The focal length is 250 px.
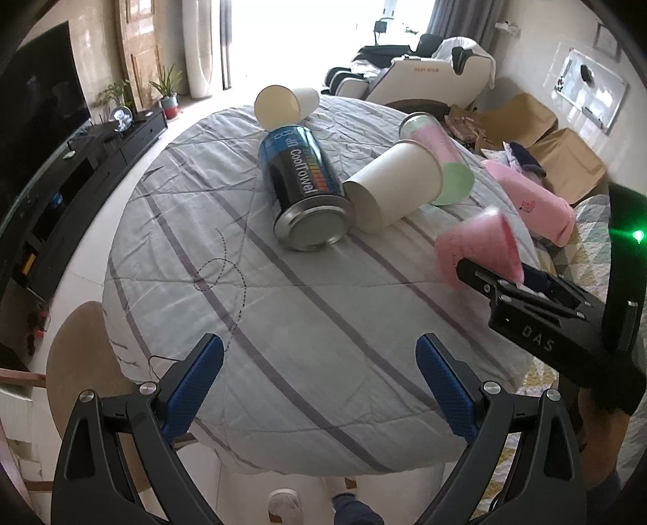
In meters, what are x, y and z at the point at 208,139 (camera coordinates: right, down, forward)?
(-0.153, -0.177, 0.290)

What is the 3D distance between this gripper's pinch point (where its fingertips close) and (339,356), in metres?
0.05

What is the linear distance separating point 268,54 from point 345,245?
313.3 cm

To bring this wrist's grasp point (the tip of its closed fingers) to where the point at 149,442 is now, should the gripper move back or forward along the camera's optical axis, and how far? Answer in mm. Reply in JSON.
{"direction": "back", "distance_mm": 89}

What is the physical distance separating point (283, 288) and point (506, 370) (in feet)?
0.71

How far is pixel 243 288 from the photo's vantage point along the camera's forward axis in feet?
0.61

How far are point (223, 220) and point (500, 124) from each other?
82.41 inches

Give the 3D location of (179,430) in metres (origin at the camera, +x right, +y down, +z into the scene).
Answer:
(-0.048, 0.057, 0.062)

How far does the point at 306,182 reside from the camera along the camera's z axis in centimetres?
16.9

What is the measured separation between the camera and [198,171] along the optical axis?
0.25m

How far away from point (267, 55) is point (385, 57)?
151.6 centimetres

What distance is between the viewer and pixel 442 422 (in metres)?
0.14

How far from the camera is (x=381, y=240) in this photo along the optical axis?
0.737 feet

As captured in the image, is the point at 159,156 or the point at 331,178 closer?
the point at 331,178

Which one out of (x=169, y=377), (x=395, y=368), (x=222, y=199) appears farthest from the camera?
(x=222, y=199)

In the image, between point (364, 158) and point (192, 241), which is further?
point (364, 158)

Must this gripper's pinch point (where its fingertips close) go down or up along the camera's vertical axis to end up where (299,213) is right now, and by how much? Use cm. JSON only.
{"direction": "up", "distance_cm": 7.1}

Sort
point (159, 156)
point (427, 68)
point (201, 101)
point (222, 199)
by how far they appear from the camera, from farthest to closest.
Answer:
point (201, 101) > point (427, 68) > point (159, 156) > point (222, 199)

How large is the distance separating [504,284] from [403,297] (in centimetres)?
8.8

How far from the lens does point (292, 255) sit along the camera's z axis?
0.21 metres

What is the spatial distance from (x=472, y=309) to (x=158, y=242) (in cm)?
29.5

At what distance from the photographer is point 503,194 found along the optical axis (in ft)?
1.03

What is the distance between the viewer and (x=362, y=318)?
0.600 ft

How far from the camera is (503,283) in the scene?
0.12m

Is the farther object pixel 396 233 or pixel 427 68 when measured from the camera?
pixel 427 68

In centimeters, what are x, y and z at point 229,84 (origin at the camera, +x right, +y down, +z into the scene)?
(-97.2, -198.4, 205.9)

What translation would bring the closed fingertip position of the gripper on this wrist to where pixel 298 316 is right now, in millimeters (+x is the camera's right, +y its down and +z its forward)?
(-14, 2, 48)
